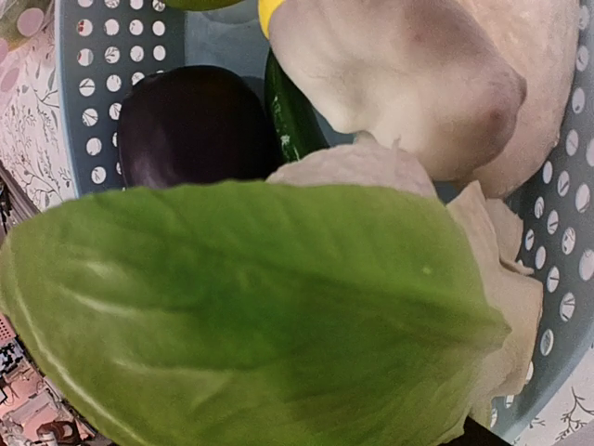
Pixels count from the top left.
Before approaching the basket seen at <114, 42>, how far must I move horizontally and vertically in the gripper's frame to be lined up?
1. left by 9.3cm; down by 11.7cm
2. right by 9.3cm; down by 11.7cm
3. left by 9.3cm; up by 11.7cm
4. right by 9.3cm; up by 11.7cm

3. left by 9.3cm; up by 11.7cm

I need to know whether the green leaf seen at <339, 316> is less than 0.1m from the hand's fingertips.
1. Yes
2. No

1. Yes

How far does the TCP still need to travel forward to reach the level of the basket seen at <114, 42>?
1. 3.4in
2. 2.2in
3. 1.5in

1. 3.4in

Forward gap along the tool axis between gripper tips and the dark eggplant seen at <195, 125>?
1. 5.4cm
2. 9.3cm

1. 5.4cm

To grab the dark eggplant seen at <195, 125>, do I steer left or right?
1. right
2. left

2. left

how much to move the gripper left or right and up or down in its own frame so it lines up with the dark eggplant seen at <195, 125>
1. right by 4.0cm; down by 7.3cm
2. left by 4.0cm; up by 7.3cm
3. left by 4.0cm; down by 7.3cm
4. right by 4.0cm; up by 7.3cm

2. left by 4.0cm; up by 7.3cm

